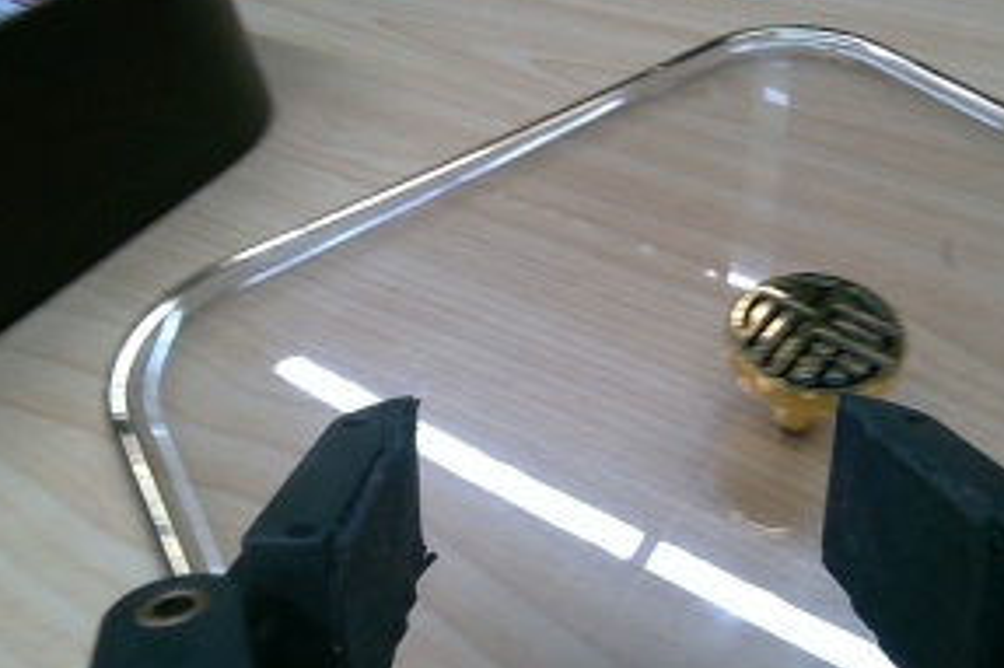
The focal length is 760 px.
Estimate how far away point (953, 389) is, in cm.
16.8
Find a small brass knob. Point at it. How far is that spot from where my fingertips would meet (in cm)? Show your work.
Where the fingertips would meet: pixel (618, 439), depth: about 11.2 cm
Small brass knob: pixel (813, 327), depth: about 14.5 cm
Ahead = object depth - fingertip depth = 14.5 - 11.2 = 3.3 cm
Right of the fingertips: about 4.0 cm
Down from the fingertips: about -1.9 cm
Total distance = sqrt(ahead^2 + right^2 + down^2) = sqrt(3.3^2 + 4.0^2 + (-1.9)^2) = 5.5 cm
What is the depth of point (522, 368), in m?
0.181
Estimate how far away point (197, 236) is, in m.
0.223
